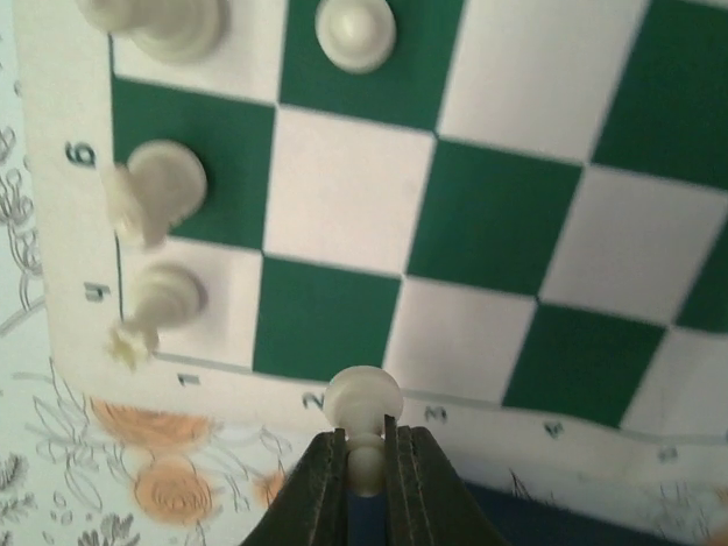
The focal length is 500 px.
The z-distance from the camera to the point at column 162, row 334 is 6 inches.
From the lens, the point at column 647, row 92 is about 4 inches away.
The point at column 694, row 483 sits 6 inches from the camera.
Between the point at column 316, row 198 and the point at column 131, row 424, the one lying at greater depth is the point at column 131, row 424.
